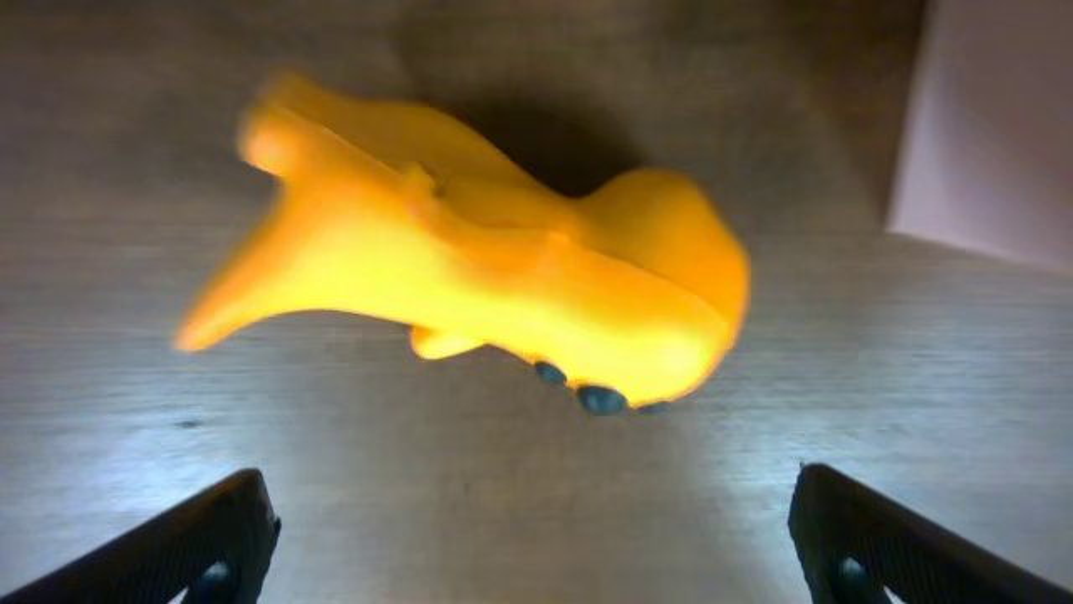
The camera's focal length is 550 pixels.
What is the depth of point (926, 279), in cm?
20.4
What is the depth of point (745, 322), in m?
0.207
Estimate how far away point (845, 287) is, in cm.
20.4
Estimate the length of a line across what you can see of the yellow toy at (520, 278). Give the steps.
Physical size: about 12.3 cm
Endpoints: (267, 219), (739, 329)
Apparent size = sqrt((739 - 267)^2 + (329 - 219)^2) = 485 px
